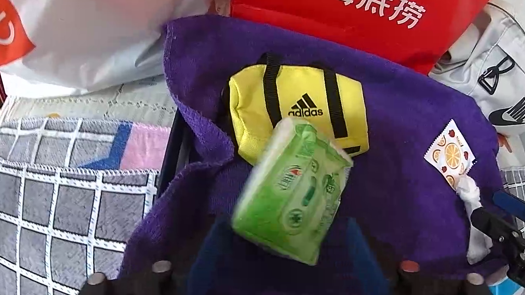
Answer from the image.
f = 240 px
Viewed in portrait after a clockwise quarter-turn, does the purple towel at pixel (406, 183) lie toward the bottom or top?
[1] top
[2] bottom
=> 2
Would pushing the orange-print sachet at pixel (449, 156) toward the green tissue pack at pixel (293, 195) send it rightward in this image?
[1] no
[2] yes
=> 1
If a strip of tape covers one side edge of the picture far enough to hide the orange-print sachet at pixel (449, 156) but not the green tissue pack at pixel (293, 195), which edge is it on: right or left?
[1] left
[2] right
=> 2
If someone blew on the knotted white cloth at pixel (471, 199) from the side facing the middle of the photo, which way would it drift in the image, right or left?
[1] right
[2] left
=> 1
